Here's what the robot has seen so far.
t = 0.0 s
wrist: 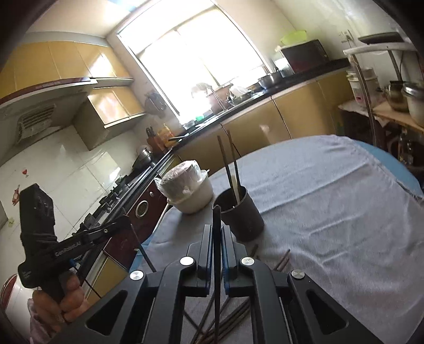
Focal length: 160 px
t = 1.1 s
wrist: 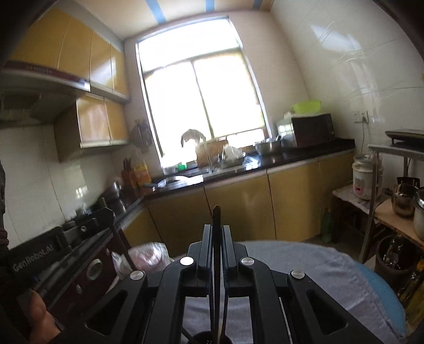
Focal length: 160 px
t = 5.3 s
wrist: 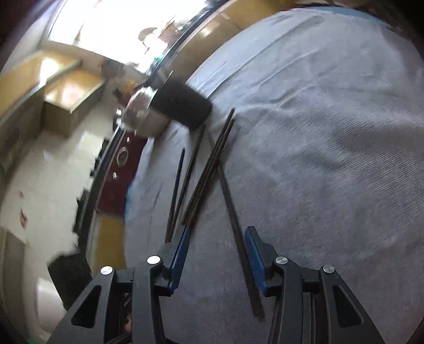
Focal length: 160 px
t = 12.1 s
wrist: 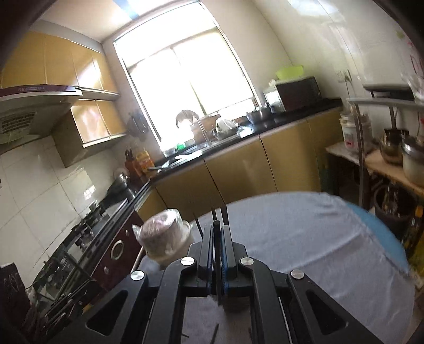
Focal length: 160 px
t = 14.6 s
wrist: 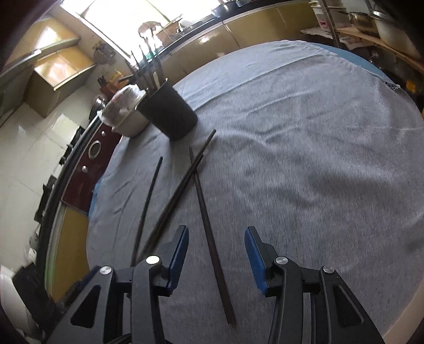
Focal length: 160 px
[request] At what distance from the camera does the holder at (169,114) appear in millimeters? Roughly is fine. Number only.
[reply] 256
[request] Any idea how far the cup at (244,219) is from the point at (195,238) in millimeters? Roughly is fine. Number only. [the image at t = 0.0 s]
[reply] 205
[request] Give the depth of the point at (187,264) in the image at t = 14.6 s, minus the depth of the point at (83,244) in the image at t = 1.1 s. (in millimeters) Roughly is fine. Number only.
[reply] -318
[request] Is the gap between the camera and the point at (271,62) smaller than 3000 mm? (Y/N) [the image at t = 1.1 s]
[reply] Y
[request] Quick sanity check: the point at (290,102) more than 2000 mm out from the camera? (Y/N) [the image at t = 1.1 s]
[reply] N
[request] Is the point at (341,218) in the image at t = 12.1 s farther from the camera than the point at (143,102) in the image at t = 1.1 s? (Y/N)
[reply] N
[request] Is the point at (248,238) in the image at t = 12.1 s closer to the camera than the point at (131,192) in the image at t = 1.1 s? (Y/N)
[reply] Y
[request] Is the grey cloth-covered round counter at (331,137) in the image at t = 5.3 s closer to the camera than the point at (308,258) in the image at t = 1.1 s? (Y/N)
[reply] Y
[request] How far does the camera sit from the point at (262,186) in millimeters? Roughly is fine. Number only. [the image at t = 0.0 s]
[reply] 473
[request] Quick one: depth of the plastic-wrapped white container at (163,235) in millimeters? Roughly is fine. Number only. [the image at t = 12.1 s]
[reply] 444
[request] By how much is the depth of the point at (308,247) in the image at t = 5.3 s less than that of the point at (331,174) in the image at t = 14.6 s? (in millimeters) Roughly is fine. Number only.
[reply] 31
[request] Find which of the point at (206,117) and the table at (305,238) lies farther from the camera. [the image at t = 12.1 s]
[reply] point at (206,117)
